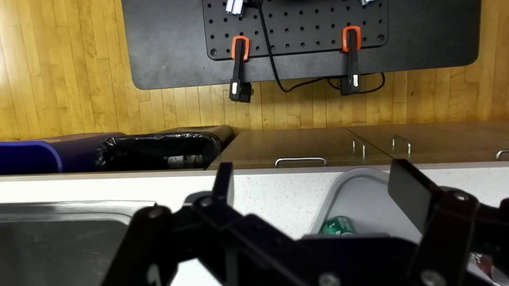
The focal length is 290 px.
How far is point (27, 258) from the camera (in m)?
0.58
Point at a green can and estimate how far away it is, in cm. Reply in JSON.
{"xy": [337, 225], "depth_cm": 48.8}
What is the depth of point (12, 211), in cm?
55.0
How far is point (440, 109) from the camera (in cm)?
135.1
